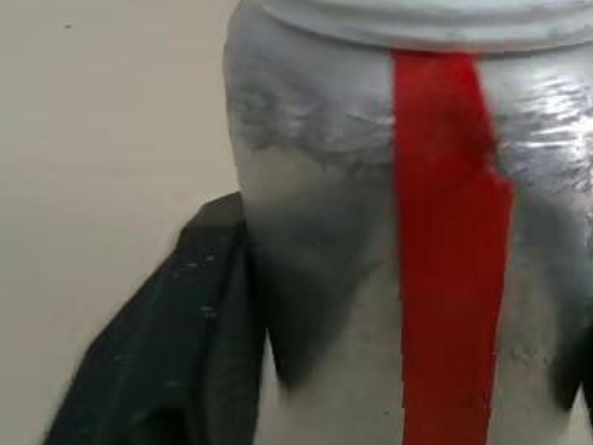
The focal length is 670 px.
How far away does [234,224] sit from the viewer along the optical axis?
0.08 meters

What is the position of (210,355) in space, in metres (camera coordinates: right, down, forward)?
(-0.008, 0.012, 0.064)

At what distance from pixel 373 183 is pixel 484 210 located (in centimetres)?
1.0

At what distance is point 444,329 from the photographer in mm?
66

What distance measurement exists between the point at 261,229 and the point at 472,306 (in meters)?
0.02

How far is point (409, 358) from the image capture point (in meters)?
0.07

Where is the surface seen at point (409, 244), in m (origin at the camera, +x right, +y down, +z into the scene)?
(0.010, 0.002, 0.062)

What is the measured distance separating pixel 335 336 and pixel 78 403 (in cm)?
2.5

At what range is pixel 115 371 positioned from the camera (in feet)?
0.21

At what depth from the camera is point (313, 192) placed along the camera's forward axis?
64 millimetres

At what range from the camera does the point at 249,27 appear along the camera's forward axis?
0.215 ft

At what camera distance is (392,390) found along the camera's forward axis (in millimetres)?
72

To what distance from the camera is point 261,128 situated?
0.07 metres

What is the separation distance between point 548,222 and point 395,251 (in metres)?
0.01

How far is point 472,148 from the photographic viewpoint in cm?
5.6

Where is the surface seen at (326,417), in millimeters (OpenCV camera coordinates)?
(4, 23, 81)
